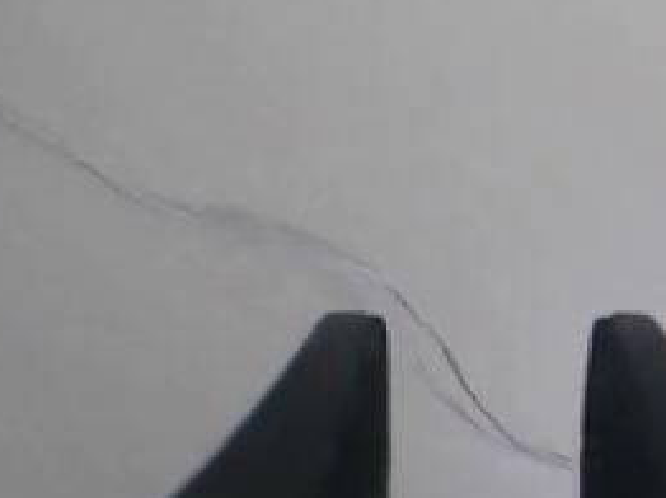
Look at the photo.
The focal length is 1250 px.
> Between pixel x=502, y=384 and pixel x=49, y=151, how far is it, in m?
0.170 meters
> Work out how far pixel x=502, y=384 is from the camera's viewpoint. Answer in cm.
Its depth is about 42.8 centimeters.
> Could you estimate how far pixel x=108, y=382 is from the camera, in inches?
It's roughly 14.8 inches from the lens.
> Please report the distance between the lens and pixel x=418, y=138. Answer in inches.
Approximately 15.5 inches.
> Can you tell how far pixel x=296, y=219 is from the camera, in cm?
Depth: 38.4 centimeters.
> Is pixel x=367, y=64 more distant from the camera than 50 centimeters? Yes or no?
No.
